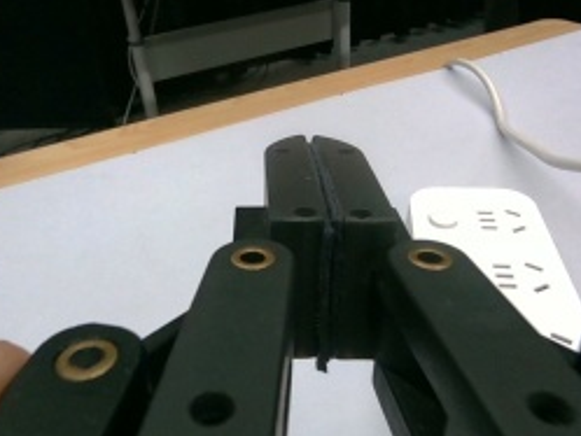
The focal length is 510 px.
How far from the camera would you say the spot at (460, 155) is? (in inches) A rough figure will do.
The camera is 15in from the spot at (460, 155).
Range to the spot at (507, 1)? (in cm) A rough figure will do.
The depth is 144cm.
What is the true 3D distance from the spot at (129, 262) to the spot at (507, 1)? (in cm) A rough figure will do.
About 149cm.
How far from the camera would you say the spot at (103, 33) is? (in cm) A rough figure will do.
Roughly 179cm from the viewpoint.
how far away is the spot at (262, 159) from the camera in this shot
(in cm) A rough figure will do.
About 40cm.
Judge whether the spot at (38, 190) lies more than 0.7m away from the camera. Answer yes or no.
No.
